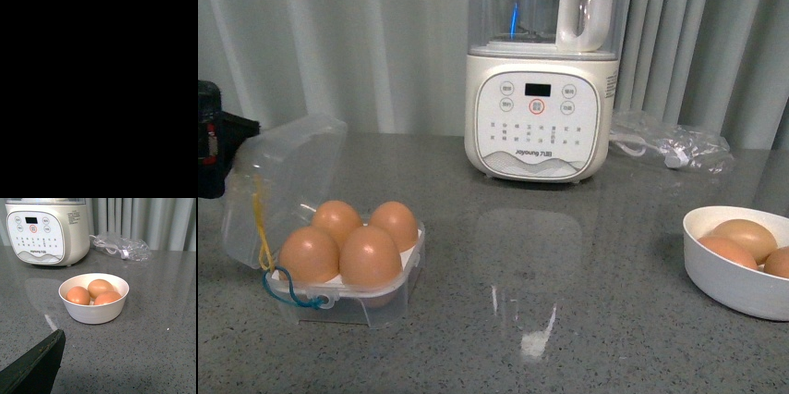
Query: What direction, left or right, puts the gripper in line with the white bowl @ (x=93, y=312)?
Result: left
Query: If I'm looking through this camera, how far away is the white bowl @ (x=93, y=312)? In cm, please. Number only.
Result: 24.1
